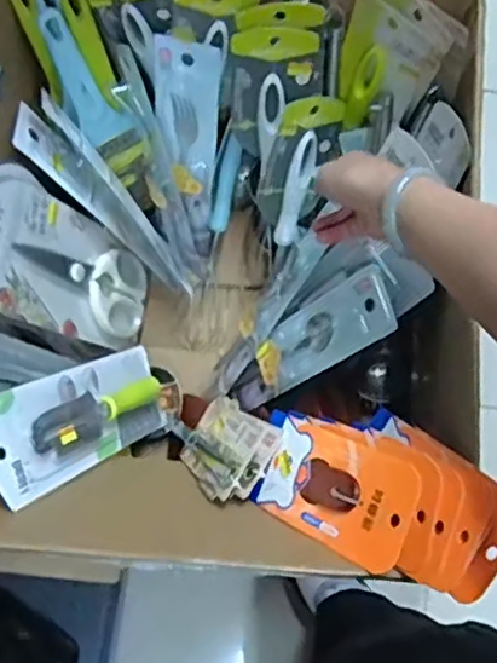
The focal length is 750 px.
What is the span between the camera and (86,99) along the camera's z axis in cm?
69.9

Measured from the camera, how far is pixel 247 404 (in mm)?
777

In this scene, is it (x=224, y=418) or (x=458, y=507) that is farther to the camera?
(x=224, y=418)

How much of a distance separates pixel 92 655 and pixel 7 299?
673 mm

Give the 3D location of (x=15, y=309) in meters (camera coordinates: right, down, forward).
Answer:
(-0.201, -0.019, 0.643)

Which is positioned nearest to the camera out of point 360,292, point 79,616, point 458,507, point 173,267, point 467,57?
point 458,507

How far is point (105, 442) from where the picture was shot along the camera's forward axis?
70.0 cm

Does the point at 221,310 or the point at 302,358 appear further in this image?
the point at 221,310

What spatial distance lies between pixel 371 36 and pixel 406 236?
233mm

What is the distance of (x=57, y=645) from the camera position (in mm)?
1040

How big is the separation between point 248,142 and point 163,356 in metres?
0.261

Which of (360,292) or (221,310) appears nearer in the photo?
(360,292)

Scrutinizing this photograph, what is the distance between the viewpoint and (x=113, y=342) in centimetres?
79.5

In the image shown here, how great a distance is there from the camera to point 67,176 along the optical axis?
70.1cm

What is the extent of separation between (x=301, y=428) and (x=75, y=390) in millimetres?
215

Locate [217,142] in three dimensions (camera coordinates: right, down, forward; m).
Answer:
(-0.031, -0.186, 0.737)

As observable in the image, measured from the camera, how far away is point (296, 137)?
0.699 m

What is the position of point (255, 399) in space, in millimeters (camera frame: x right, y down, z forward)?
(7, 70, 774)

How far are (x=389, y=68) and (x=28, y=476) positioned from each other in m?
0.456

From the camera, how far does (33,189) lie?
0.658m

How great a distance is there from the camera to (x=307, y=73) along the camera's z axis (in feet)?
2.192

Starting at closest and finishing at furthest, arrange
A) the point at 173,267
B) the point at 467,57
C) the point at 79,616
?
the point at 467,57 < the point at 173,267 < the point at 79,616

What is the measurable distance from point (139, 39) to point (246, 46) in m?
0.109
